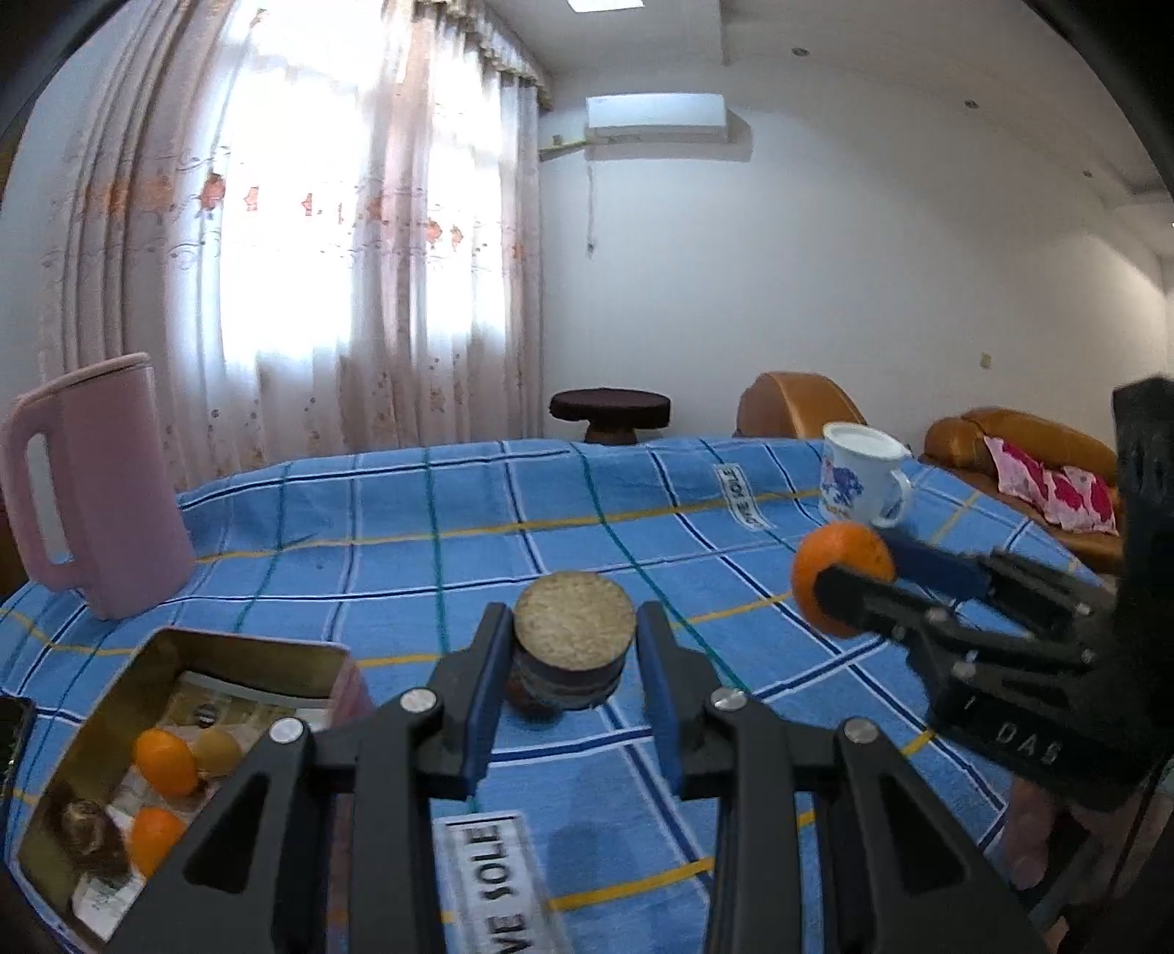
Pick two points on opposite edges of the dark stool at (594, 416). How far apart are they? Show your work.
Actual size ≈ 55.4 cm
Edges: (554, 416), (669, 416)
Size in pixels = 669 - 554 = 115 px
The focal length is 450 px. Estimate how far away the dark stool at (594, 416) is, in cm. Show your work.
Distance from the camera = focal length · actual size / size in pixels = 450 · 55.4 / 115 = 216.8 cm
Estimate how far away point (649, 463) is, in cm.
45.5
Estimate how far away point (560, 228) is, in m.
2.293
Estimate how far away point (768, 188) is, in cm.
188.7
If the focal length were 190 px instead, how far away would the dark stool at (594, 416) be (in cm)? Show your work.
Distance from the camera = focal length · actual size / size in pixels = 190 · 55.4 / 115 = 91.5 cm
